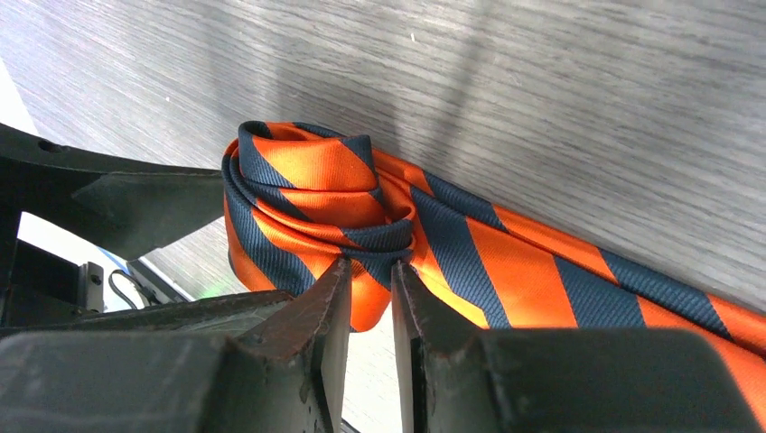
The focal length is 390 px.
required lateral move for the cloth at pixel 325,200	left
